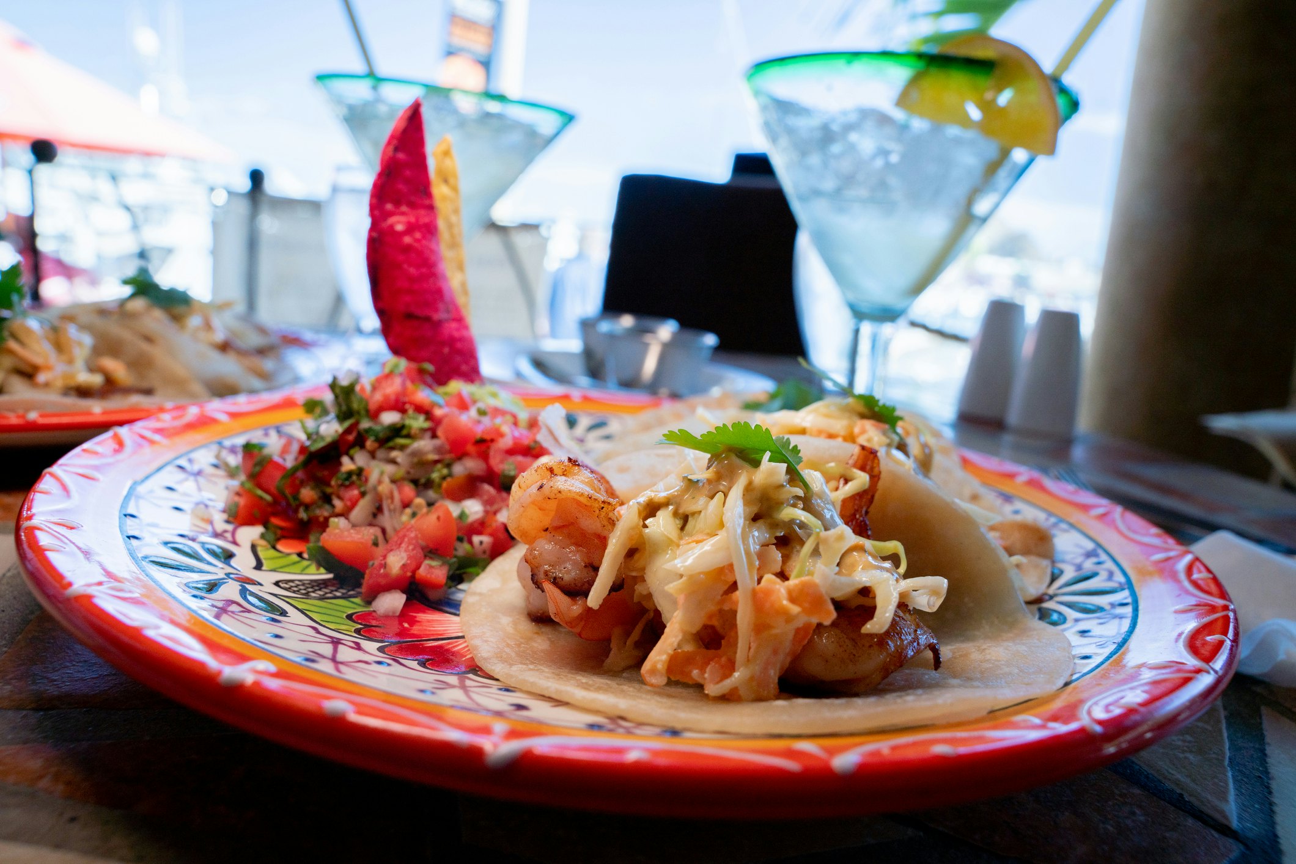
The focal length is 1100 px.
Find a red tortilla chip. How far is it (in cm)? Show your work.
Pixel: (415, 261)
Edge pixels: (402, 113), (438, 382)
Apparent size = sqrt((438 - 402)^2 + (382 - 113)^2) = 271 px
Real size: about 8.5 cm
Distance from the camera = focal length * real size / apparent size = 1100 * 8.5 / 271 = 34.5 cm
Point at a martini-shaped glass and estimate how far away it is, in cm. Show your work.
Pixel: (884, 174)
Edge pixels: (868, 52), (876, 391)
Apparent size = sqrt((876 - 868)^2 + (391 - 52)^2) = 339 px
Real size: about 11.9 cm
Distance from the camera = focal length * real size / apparent size = 1100 * 11.9 / 339 = 38.6 cm
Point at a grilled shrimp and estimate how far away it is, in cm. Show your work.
Pixel: (859, 651)
Edge pixels: (784, 671), (933, 633)
Apparent size = sqrt((933 - 784)^2 + (671 - 633)^2) = 154 px
Real size: about 2.9 cm
Distance from the camera = focal length * real size / apparent size = 1100 * 2.9 / 154 = 20.7 cm
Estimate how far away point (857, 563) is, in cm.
21.0
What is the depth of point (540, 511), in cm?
23.3
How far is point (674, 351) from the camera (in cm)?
51.0
